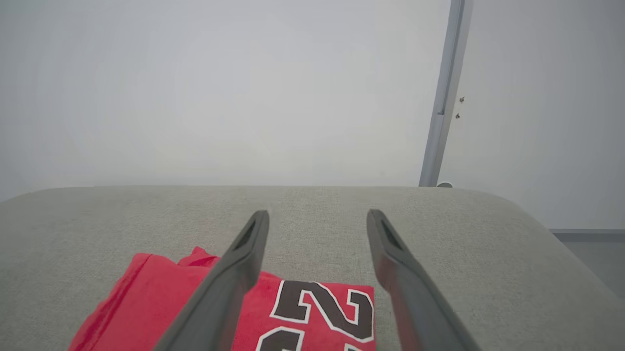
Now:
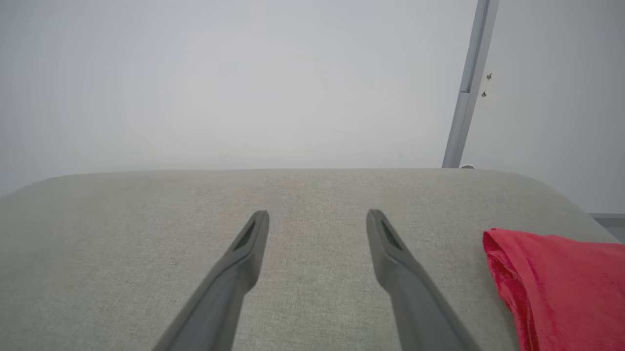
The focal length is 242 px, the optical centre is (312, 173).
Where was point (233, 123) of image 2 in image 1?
[217, 140]
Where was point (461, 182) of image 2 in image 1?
[431, 201]
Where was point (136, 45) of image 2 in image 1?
[124, 64]
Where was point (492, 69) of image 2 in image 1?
[464, 93]
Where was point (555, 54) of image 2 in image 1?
[523, 79]
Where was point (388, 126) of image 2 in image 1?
[368, 145]
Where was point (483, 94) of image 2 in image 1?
[457, 116]
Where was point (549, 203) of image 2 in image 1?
[512, 222]
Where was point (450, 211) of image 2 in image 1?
[416, 230]
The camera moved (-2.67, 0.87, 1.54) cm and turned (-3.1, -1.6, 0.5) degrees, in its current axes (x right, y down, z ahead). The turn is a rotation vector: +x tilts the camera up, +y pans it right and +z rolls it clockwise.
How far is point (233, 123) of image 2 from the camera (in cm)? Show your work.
In image 1: (217, 140)
Lens distortion: small
With the camera's turn undone = (217, 140) rotated by (3.1, 1.6, -0.5) degrees = (224, 128)
Shift in x = 224 - 233 = -9 px, too small to triangulate
Depth by eye ≈ 58.8 cm
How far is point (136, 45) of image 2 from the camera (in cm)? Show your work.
In image 1: (124, 64)
Lens distortion: small
With the camera's turn undone = (124, 64) rotated by (3.1, 1.6, -0.5) degrees = (129, 52)
Shift in x = 129 - 136 = -7 px, too small to triangulate
Depth by eye ≈ 50.7 cm
